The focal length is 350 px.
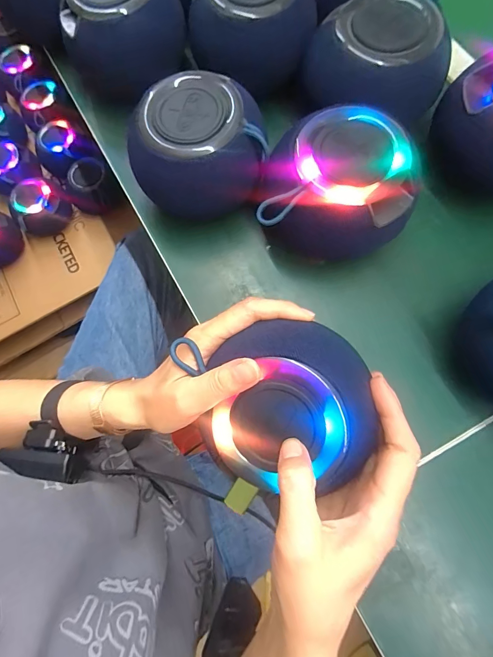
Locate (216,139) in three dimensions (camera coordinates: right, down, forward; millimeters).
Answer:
(-26, -160, 285)

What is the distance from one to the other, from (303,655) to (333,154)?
33.7 cm

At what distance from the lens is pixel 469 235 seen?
1.247 ft

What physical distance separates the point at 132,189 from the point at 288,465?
0.343 metres

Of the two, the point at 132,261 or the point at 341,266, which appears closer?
the point at 341,266

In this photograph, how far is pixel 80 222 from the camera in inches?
31.78

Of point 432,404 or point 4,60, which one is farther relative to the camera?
point 4,60

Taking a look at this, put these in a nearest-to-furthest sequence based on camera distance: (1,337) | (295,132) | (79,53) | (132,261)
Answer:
1. (295,132)
2. (79,53)
3. (132,261)
4. (1,337)

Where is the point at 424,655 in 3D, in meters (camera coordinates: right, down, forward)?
(0.138, 0.256, 0.297)

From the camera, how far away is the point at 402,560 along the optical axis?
1.010 ft

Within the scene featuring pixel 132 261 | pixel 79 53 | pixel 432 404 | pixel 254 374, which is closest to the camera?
pixel 254 374

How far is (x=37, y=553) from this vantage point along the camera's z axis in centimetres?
22.5

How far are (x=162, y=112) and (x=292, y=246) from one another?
0.170m

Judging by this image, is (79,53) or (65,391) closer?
(65,391)

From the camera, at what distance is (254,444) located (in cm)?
24.1

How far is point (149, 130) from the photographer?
28.7 cm

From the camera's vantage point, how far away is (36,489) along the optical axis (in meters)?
0.252

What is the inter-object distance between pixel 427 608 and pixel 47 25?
729 millimetres

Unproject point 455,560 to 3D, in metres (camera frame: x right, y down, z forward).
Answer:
(0.171, 0.191, 0.313)

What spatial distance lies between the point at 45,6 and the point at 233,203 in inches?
12.97

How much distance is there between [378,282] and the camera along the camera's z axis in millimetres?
360

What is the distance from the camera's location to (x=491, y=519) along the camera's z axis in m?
0.320

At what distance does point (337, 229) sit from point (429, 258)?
11.4cm
